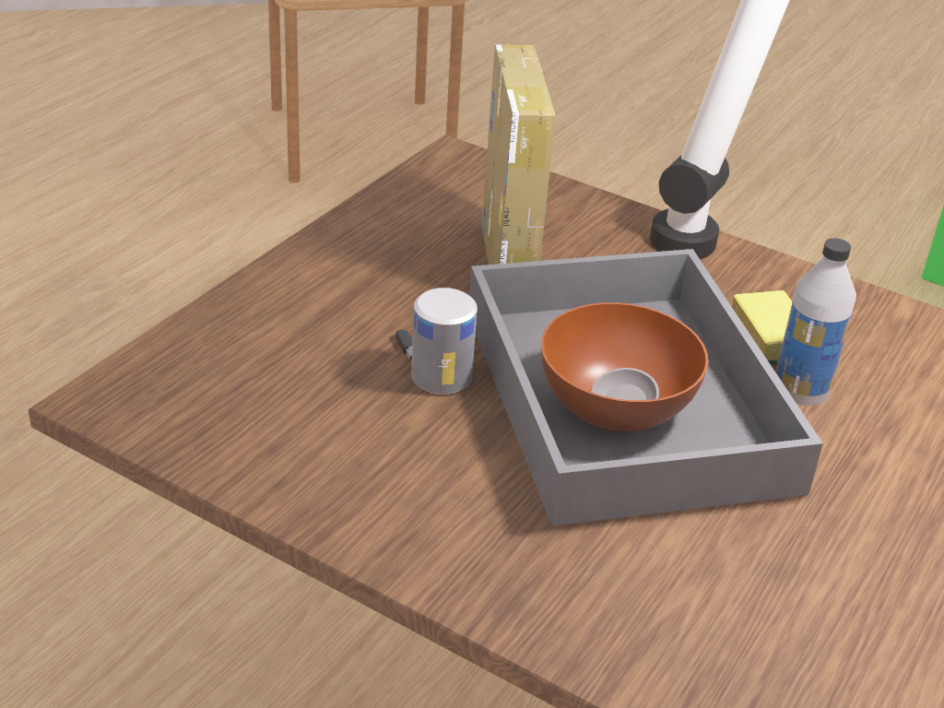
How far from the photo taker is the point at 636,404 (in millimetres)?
1488

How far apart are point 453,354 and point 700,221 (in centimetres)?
49.1

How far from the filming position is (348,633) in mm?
2096

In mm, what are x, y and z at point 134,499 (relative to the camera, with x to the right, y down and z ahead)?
(-579, 249, 2310)

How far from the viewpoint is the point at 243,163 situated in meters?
3.276

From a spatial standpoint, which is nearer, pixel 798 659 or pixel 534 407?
pixel 798 659

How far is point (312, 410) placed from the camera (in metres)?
1.578

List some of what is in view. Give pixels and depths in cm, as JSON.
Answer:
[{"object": "bowl", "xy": [618, 345], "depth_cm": 165.6}, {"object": "bottle", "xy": [818, 326], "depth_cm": 157.3}]

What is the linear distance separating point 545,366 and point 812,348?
0.322 metres

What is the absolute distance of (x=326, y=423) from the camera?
156.0 centimetres

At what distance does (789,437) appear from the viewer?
4.988 ft

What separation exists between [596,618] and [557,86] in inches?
102.16

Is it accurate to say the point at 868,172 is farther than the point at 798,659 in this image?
Yes

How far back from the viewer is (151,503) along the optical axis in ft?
7.557

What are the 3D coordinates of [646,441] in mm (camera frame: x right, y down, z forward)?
(203, 101, 1564)

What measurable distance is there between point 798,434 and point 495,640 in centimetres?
43.1

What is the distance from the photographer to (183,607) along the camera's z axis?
83.41 inches
